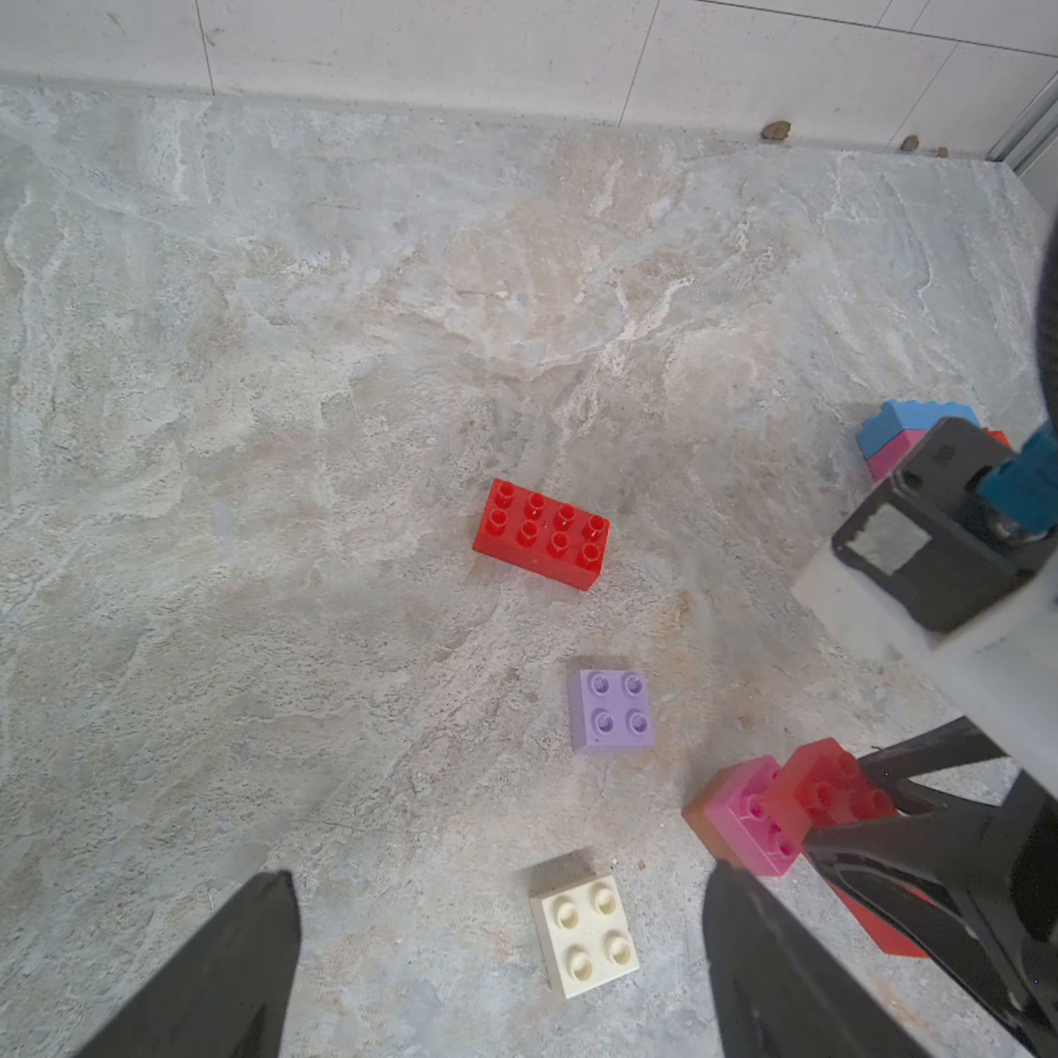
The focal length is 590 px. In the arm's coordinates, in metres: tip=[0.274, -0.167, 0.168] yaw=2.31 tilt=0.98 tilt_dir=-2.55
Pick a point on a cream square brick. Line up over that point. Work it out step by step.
Cream square brick: pixel (584, 933)
Where the gripper would land: (416, 892)
Offset right in the image ≈ 0.064 m
Offset up in the image ≈ -0.013 m
Image right, in the arm's axes = (cos(yaw), sin(yaw)) = (cos(2.31), sin(2.31)) = (-0.674, 0.739)
Image up, in the arm's axes = (-sin(yaw), cos(yaw)) = (-0.739, -0.674)
Move = offset right * image right + offset up * image up = 0.064 * (-0.674, 0.739) + (-0.013) * (-0.739, -0.674) = (-0.034, 0.056) m
Goal = tip + move = (0.274, -0.167) + (-0.034, 0.056) = (0.240, -0.111) m
Distance to move = sqrt((-0.034)^2 + 0.056^2) = 0.066 m
Lined up already (within 0.02 m)? 0.066 >= 0.02, so no
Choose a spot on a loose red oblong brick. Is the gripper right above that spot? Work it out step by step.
Loose red oblong brick: pixel (541, 533)
Where the gripper would land: (416, 892)
Offset right in the image ≈ 0.048 m
Offset up in the image ≈ 0.142 m
Image right, in the arm's axes = (cos(yaw), sin(yaw)) = (cos(2.31), sin(2.31)) = (-0.674, 0.739)
Image up, in the arm's axes = (-sin(yaw), cos(yaw)) = (-0.739, -0.674)
Move = offset right * image right + offset up * image up = 0.048 * (-0.674, 0.739) + 0.142 * (-0.739, -0.674) = (-0.137, -0.060) m
Goal = tip + move = (0.274, -0.167) + (-0.137, -0.060) = (0.137, -0.227) m
Distance to move = sqrt((-0.137)^2 + (-0.060)^2) = 0.150 m
Lined up (within 0.02 m)? 0.150 >= 0.02, so no
